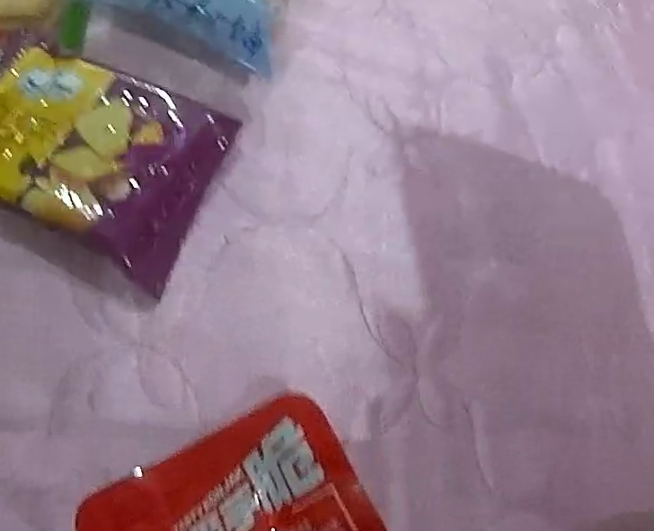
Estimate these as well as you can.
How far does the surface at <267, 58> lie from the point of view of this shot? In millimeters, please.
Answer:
144
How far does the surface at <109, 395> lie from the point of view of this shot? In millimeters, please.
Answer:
96
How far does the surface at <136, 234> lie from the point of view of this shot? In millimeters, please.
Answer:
111
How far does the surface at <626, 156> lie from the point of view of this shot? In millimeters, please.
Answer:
186
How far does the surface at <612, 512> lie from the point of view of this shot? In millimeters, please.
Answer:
124
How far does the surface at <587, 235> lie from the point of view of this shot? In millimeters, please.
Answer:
158
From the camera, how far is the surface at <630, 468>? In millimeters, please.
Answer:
131
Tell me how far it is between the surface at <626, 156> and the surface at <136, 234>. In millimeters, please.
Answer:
175
